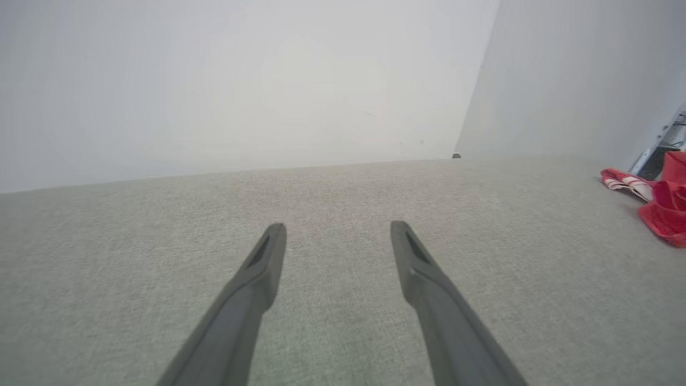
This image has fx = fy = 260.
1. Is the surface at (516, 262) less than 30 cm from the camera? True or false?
true
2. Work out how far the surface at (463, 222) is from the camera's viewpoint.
about 25.0 cm
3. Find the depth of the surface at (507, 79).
about 61.9 cm
